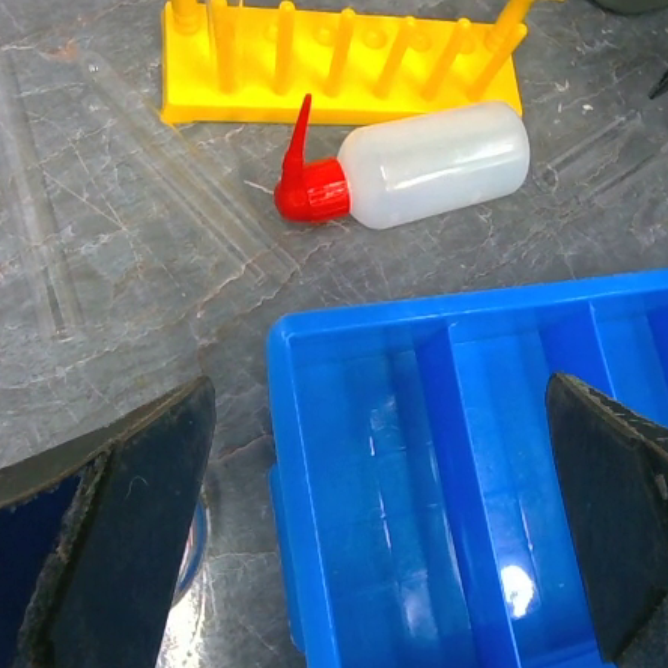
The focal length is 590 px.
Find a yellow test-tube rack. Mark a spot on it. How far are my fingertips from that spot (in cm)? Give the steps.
Where the fingertips would meet: pixel (379, 388), depth ≈ 14.9 cm
Yellow test-tube rack: pixel (248, 75), depth ≈ 35.9 cm
Ahead = object depth - fingertip depth = 35.9 - 14.9 = 21.0 cm
Right of the fingertips ≈ -8.3 cm
Down from the fingertips ≈ -16.5 cm
Straight-line distance = √(ahead² + right² + down²) = √(21.0² + (-8.3)² + (-16.5)²) = 28.0 cm
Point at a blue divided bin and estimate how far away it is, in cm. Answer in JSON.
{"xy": [429, 557], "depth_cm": 32.2}
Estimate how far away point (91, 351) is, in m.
0.31
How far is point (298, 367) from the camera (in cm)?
32.7
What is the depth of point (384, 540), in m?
0.32
